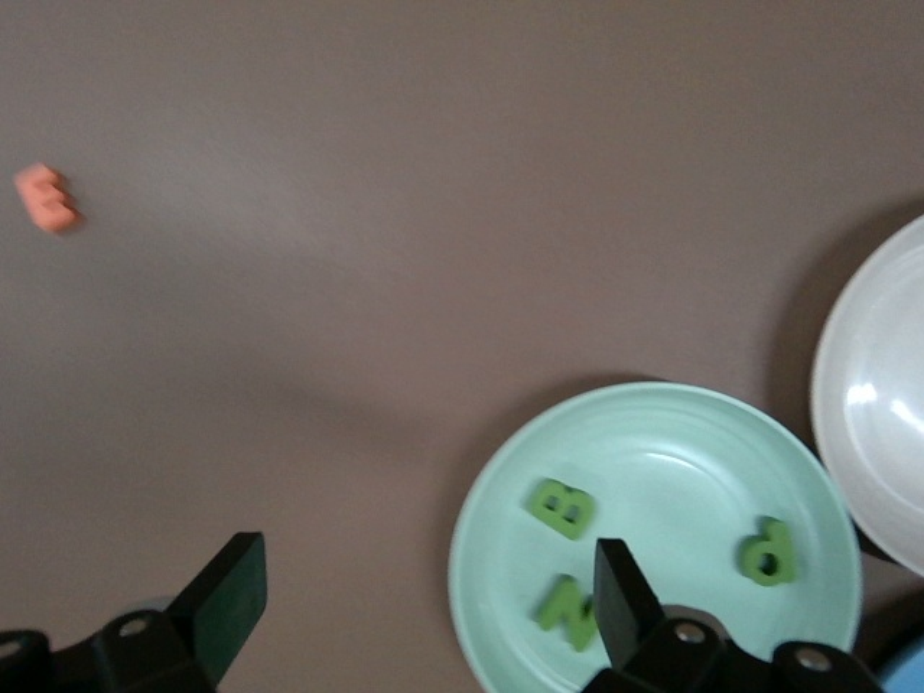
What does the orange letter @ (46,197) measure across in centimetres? 2.5 centimetres
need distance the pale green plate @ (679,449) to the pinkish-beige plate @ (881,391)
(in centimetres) 10.6 centimetres
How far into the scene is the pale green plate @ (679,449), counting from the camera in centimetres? 28.9 centimetres
